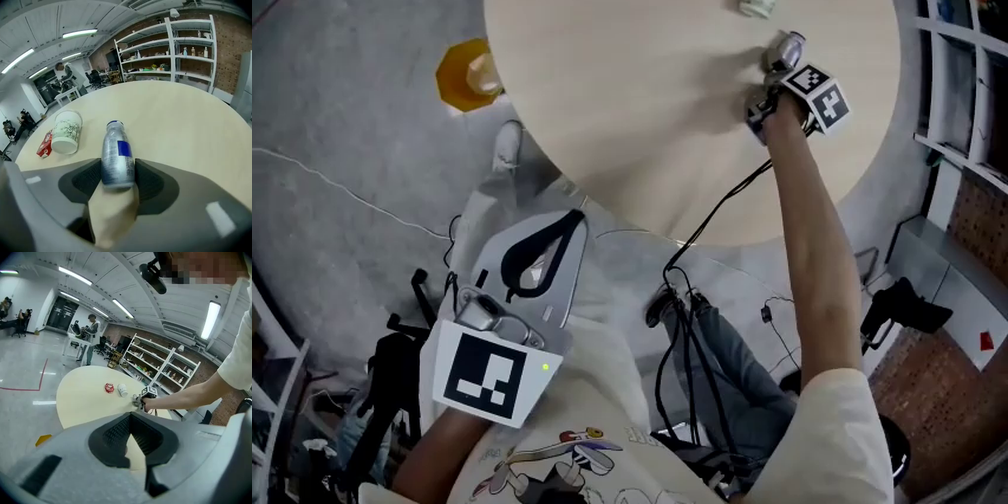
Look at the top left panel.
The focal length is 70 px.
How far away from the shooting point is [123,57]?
2.623m

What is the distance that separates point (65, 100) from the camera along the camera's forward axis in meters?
3.913

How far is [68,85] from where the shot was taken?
4.501 feet

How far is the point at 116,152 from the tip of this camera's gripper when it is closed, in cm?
2.2

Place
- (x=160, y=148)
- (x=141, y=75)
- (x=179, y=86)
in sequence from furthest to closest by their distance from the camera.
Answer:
(x=141, y=75) > (x=179, y=86) > (x=160, y=148)

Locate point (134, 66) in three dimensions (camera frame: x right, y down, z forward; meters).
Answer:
(0.392, -2.503, 2.646)

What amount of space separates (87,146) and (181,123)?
218mm

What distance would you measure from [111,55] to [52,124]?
4066mm

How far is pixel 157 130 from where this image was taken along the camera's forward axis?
0.151m

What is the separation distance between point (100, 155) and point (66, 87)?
6.938ft

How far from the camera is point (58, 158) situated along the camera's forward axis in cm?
13.3

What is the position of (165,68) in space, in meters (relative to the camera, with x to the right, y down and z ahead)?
(1.123, -1.580, 1.636)

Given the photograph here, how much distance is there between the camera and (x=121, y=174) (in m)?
0.081

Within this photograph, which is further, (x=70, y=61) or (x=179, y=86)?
(x=70, y=61)

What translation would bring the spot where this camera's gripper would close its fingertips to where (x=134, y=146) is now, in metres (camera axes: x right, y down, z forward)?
(0.032, -0.011, 0.029)

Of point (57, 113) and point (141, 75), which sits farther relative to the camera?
point (141, 75)

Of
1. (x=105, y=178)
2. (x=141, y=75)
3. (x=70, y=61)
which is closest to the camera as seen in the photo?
(x=105, y=178)

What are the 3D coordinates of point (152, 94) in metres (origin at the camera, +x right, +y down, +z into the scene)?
(0.104, -0.121, 0.272)

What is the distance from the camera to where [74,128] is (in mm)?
151

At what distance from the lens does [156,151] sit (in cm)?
12.1

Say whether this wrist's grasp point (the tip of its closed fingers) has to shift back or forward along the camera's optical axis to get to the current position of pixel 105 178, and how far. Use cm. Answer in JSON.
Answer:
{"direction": "back", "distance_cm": 2.6}

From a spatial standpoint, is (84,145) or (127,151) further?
(84,145)

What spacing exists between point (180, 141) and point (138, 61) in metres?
3.410

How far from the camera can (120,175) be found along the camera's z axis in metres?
0.080

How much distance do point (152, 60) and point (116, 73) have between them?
1.341 meters

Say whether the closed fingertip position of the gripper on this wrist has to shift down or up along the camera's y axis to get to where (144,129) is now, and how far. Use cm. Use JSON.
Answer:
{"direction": "up", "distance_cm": 4.0}

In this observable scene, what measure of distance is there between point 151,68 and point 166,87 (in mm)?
2505
